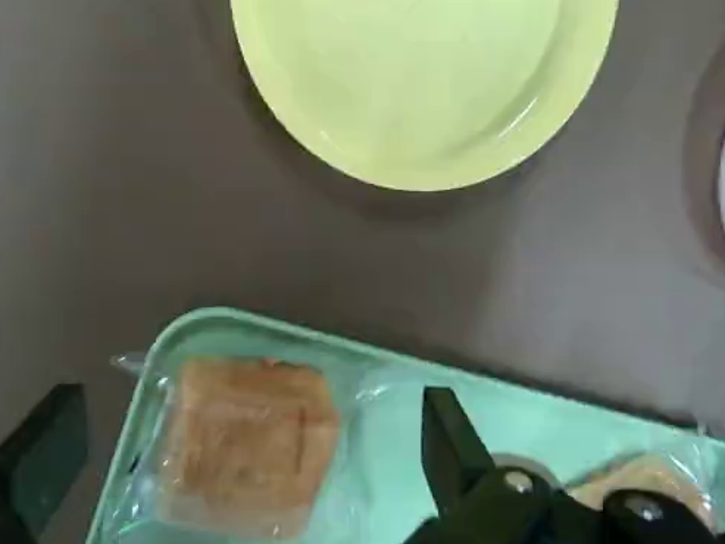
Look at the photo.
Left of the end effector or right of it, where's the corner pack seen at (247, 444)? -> left
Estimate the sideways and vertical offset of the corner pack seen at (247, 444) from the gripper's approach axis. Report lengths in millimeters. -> 11 millimeters to the left / 63 millimeters down
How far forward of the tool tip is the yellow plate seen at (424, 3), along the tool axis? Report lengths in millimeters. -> about 130 millimeters
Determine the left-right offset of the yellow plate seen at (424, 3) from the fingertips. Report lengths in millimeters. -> 70 millimeters to the right
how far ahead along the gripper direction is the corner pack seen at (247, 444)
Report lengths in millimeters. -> about 84 millimeters
